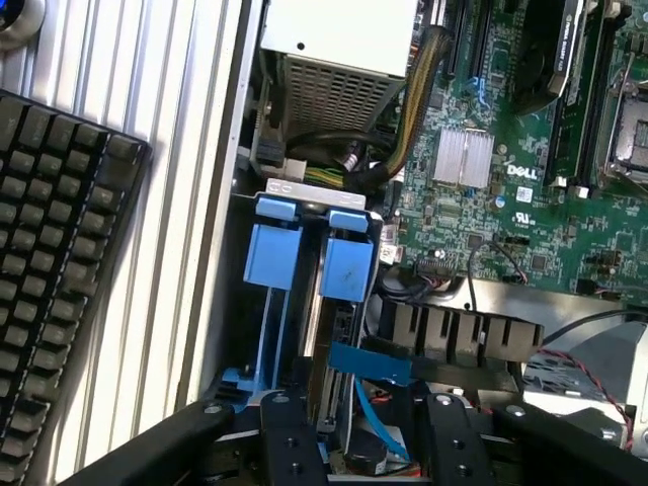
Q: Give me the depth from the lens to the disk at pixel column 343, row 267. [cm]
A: Close to 17.9 cm.
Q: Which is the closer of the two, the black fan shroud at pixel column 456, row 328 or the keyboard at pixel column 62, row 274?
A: The closer one is the black fan shroud.
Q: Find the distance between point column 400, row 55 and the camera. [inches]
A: Depth: 6.7 in.
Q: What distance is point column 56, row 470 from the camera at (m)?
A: The depth is 0.330 m.
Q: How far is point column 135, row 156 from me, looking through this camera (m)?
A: Close to 0.300 m.
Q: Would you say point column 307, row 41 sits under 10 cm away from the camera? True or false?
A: False.
